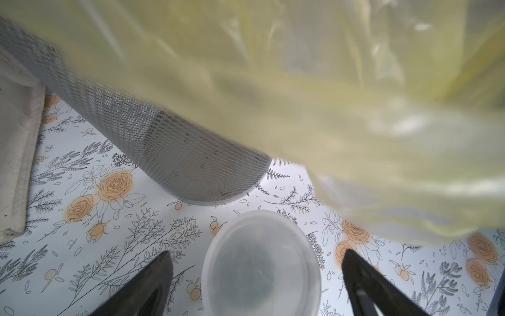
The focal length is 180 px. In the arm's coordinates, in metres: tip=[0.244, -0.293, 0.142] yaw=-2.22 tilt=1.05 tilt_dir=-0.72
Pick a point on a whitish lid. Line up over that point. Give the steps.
Whitish lid: at (261, 263)
Spot straight below the gripper: (253, 258)
Error right in the picture: about 0.005 m
Error up in the picture: about -0.003 m
Picture right, in the arm's axes = (cos(yaw), sin(yaw)) = (cos(-2.22), sin(-2.22)) = (-0.605, -0.797)
Picture up, in the arm's axes = (-sin(yaw), cos(yaw)) = (0.797, -0.605)
Move = error right * picture right + error up * picture up = 0.005 * (-0.605, -0.797) + (-0.003) * (0.797, -0.605) = (-0.005, -0.002) m
Target = tip + move = (0.244, -0.293) + (-0.005, -0.002) = (0.239, -0.295) m
Length of the move = sqrt((-0.005)^2 + (-0.002)^2) = 0.005 m
Lined up before moving (within 0.02 m)? 0.005 < 0.02, so yes
